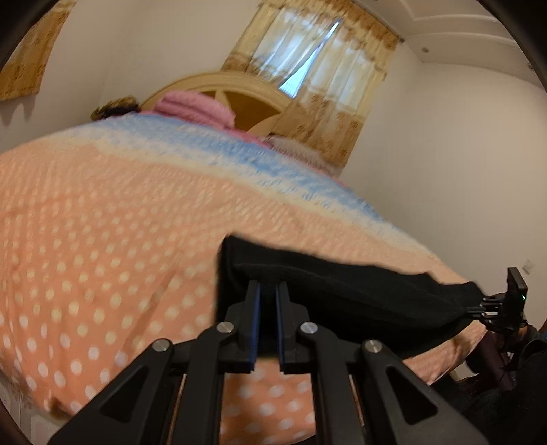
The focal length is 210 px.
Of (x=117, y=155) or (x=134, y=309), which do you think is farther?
(x=117, y=155)

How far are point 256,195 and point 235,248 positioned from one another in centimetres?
23.9

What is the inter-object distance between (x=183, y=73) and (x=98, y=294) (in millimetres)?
1918

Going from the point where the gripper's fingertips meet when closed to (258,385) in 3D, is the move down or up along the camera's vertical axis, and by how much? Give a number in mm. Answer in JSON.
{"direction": "down", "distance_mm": 66}

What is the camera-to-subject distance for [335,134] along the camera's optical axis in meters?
1.80

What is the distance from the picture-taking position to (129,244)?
0.17 metres

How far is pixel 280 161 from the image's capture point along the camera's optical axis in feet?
3.42

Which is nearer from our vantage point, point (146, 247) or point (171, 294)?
point (171, 294)

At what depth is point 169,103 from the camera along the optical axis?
107.5 cm

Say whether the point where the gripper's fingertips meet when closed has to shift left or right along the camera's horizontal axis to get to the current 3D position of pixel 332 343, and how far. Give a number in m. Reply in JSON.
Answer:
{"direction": "right", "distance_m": 0.024}

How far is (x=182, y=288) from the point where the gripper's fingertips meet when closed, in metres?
0.08

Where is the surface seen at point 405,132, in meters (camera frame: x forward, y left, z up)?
(1.702, -1.487, 1.100)

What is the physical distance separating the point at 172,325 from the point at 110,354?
0.05 metres

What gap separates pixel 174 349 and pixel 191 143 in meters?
0.70

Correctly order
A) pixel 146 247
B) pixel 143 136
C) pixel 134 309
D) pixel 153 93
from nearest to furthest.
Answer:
1. pixel 134 309
2. pixel 146 247
3. pixel 143 136
4. pixel 153 93

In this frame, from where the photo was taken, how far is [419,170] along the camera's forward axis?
5.036ft

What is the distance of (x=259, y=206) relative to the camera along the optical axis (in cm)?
39.2

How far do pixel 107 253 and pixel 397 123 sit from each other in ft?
8.72

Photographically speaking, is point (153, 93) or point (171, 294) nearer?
point (171, 294)

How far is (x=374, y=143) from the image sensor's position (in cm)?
193.5

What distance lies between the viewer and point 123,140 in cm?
41.2

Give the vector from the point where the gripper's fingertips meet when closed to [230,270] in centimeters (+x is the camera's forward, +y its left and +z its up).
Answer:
(5.2, 3.2, 0.3)

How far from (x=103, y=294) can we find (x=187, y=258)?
0.304ft

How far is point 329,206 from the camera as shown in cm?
63.8

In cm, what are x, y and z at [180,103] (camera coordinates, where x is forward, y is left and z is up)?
(109.6, 57.3, 85.9)

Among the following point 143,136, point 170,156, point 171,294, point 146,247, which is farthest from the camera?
point 143,136

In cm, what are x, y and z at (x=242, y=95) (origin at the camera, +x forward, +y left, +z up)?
(148.0, 21.2, 116.8)
